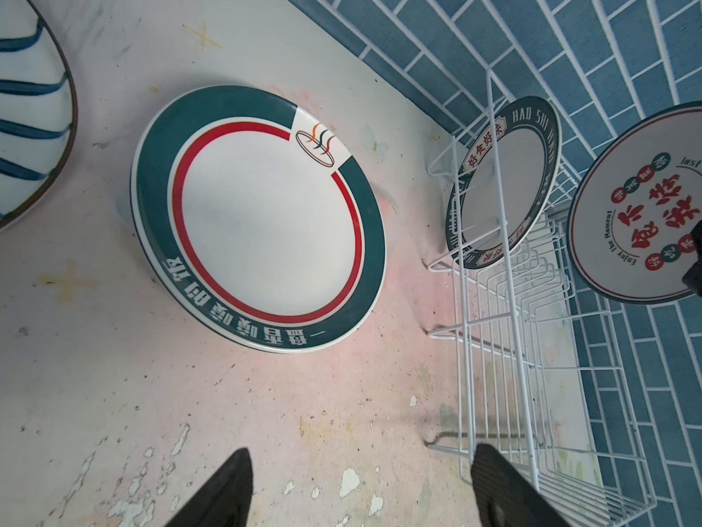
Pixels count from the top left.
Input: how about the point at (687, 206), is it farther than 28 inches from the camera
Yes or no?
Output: no
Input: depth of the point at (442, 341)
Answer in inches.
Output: 14.0
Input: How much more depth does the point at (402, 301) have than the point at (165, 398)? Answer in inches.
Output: 5.9
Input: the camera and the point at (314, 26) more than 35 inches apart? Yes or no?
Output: no
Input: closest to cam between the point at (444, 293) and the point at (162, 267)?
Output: point at (162, 267)
